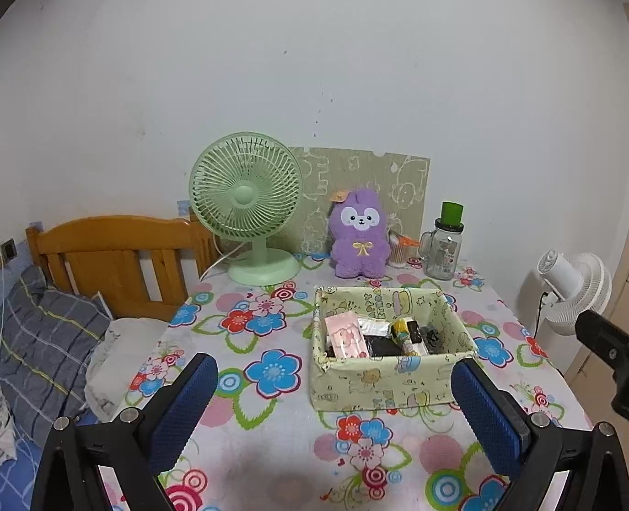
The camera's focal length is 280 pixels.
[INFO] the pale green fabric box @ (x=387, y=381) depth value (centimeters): 28.1
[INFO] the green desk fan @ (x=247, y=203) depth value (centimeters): 49.1
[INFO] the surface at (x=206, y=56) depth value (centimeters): 56.2
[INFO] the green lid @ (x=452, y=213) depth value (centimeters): 58.6
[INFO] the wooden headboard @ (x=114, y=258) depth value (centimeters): 76.0
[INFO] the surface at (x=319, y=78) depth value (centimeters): 59.7
